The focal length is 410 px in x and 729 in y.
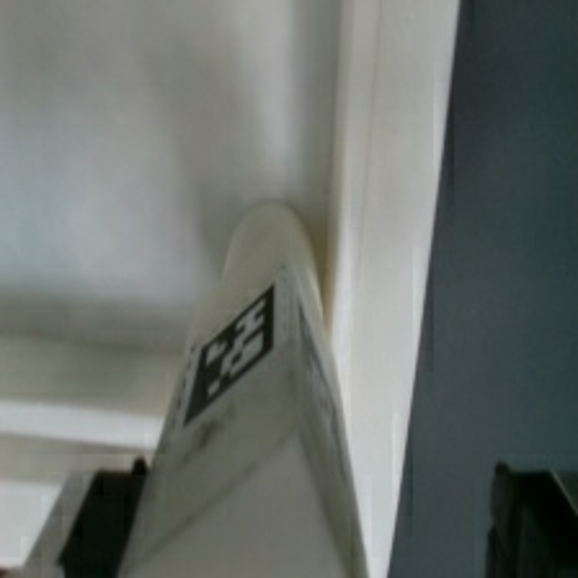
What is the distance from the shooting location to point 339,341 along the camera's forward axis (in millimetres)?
125

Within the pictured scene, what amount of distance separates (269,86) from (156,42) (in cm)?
3.7

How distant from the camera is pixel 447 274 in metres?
0.152

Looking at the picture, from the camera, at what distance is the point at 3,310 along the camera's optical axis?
0.476ft

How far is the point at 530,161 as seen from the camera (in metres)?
0.145

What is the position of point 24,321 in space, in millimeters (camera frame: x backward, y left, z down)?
(-146, 96, 7)

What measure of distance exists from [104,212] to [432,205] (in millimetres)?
107

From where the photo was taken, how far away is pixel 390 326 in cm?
12.4

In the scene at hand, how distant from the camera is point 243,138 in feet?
0.449

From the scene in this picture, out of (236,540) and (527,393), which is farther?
(527,393)

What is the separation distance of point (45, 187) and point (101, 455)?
0.178ft

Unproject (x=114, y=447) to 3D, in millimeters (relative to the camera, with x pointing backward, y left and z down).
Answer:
(-131, 57, 29)

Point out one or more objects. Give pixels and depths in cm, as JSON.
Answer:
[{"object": "leg", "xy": [259, 388], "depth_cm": 7.0}]

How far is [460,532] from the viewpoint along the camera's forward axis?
0.176 m

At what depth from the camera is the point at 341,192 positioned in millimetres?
117

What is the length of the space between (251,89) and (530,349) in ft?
0.395

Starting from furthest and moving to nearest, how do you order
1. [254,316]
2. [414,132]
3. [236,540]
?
[414,132]
[254,316]
[236,540]

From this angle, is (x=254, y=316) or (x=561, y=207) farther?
(x=561, y=207)
